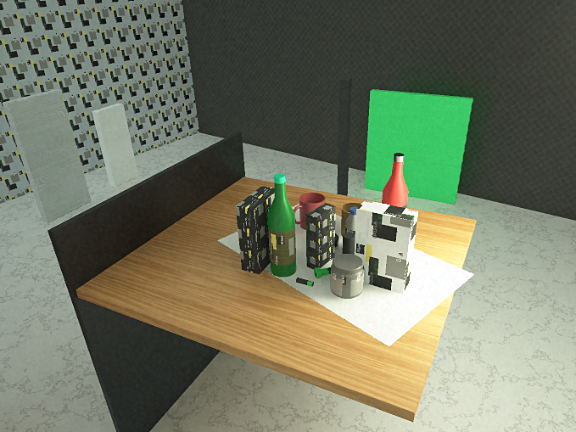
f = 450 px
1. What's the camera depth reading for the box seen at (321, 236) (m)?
1.29 meters
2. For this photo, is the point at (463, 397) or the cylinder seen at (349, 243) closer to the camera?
the cylinder seen at (349, 243)
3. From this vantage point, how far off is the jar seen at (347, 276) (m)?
1.17 meters
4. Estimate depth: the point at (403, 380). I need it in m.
0.95 meters
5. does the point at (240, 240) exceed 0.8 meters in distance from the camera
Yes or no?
yes
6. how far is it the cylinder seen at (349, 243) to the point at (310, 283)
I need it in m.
0.18 meters
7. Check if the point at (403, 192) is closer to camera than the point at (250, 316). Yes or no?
no
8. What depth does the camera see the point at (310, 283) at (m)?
1.25 meters
